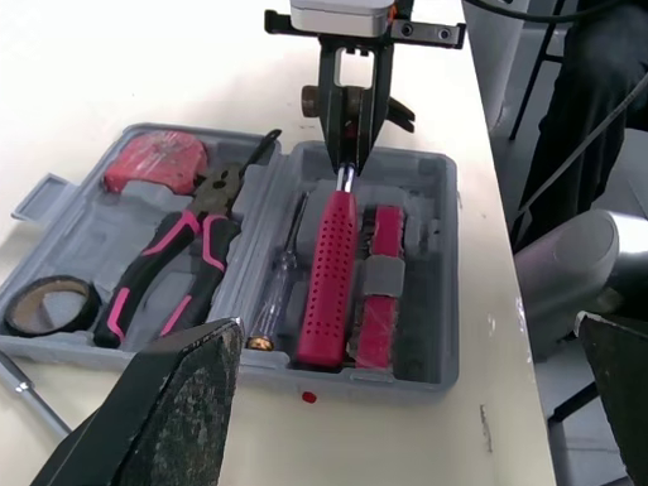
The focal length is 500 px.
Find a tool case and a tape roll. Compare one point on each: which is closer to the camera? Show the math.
Tool case: at (100, 229), depth ≈ 30.2 cm
Tape roll: at (46, 308), depth ≈ 25.6 cm
Depths: 25.6 < 30.2
Closer to the camera: tape roll
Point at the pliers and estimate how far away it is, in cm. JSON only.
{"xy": [206, 213], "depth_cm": 30.1}
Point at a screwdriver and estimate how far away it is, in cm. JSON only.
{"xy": [265, 326], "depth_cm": 25.4}
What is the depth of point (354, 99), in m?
0.275
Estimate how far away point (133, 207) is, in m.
0.310
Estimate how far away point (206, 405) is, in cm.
8.0
